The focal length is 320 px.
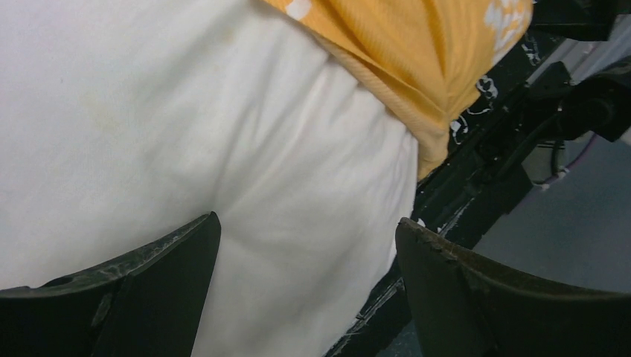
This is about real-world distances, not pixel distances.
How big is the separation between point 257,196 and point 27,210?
88 millimetres

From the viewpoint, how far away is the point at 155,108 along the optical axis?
130 millimetres

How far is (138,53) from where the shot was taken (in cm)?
12.6

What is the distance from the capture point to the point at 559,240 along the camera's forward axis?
49.8cm

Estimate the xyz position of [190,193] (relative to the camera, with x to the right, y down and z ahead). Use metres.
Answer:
(-0.051, 0.005, 0.139)

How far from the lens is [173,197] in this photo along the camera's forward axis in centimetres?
13.6

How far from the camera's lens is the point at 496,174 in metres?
0.445

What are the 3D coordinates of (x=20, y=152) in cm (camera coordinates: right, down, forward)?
(-10.6, -1.1, 11.6)

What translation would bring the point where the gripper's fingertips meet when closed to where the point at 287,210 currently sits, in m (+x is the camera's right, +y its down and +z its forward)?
(-0.009, -0.003, 0.013)

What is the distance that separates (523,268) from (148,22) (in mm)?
557

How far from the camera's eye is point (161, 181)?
0.436 feet

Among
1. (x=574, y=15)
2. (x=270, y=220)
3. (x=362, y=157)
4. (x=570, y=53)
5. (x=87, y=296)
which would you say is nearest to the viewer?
(x=87, y=296)

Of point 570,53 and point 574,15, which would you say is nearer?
point 574,15

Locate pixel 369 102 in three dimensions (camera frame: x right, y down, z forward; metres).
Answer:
(0.034, -0.045, 0.184)

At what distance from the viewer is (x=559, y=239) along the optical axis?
49.9 centimetres

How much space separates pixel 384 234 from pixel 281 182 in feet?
0.267

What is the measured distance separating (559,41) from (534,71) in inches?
2.71

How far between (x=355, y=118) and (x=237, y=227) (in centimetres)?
8.7

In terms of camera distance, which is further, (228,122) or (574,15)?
(574,15)

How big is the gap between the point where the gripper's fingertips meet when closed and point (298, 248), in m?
0.024

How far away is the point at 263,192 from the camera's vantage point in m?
0.156

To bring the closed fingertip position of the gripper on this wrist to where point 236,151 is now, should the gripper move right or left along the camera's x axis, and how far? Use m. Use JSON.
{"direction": "left", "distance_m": 0.031}

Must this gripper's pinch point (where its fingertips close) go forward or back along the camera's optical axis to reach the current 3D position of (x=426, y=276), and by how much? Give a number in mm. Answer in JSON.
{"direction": "back", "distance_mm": 42}

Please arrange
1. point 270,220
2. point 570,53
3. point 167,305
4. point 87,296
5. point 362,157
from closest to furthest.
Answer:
point 87,296 → point 167,305 → point 270,220 → point 362,157 → point 570,53

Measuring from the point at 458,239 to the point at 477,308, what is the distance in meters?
0.399

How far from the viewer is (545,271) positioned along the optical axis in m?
0.493

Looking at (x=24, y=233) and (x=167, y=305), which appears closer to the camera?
(x=167, y=305)
